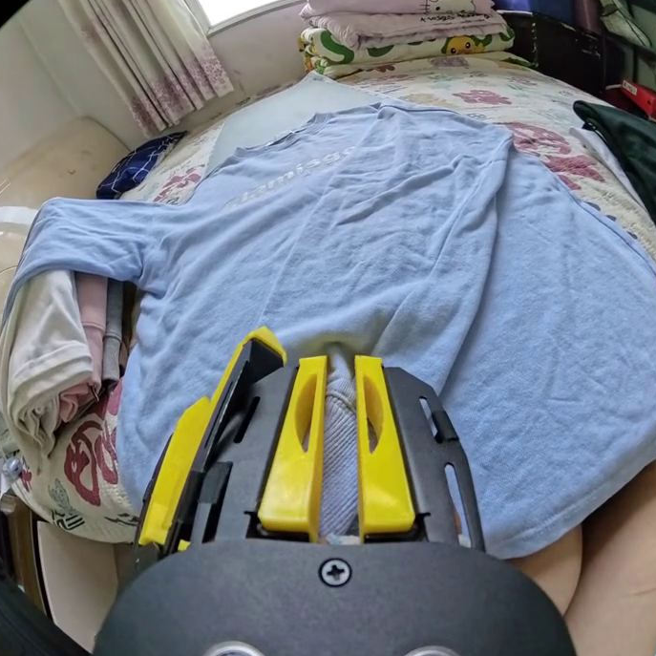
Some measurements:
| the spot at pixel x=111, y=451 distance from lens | 10 inches. |
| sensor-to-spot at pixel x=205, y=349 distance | 10 inches. |
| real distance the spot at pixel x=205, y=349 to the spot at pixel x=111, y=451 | 8 inches. |
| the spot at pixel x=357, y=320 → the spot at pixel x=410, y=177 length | 9 inches. |
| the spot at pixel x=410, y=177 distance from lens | 12 inches. |
